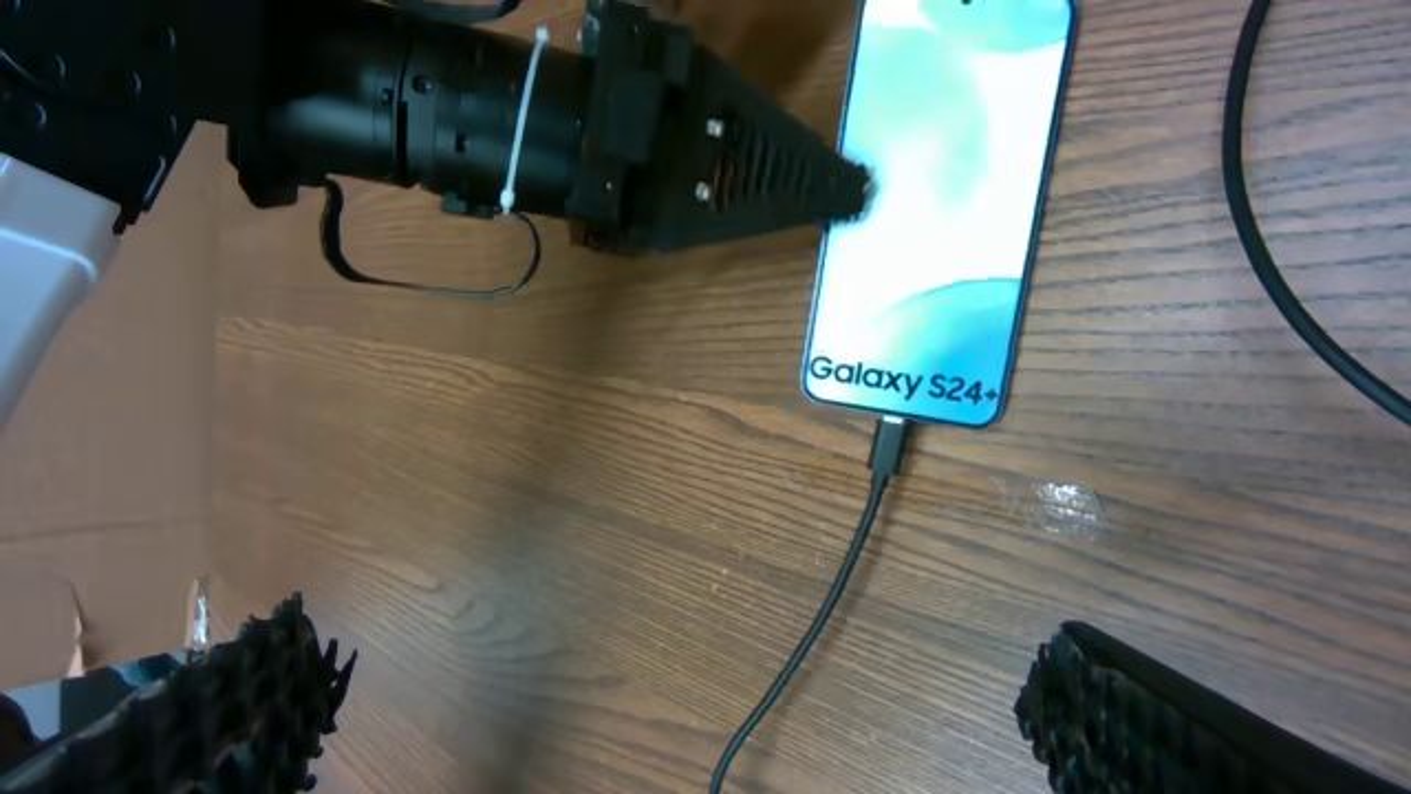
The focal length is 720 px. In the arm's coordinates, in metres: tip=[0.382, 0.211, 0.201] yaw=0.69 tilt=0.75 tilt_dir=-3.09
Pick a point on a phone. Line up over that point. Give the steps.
Phone: pixel (962, 62)
Going straight down, the gripper lands at: (1043, 486)
Offset right in the image ≈ -0.028 m
Offset up in the image ≈ 0.159 m
Image right, in the arm's axes = (cos(yaw), sin(yaw)) = (cos(0.69), sin(0.69)) = (0.771, 0.637)
Image up, in the arm's axes = (-sin(yaw), cos(yaw)) = (-0.637, 0.771)
Move = offset right × image right + offset up × image up = -0.028 × (0.771, 0.637) + 0.159 × (-0.637, 0.771) = (-0.123, 0.105) m
New position = tip + move = (0.382, 0.211) + (-0.123, 0.105) = (0.259, 0.316) m
Distance to move = √((-0.123)² + 0.105²) = 0.162 m
Lined up already (within 0.02 m)? 0.162 ≥ 0.02, so no
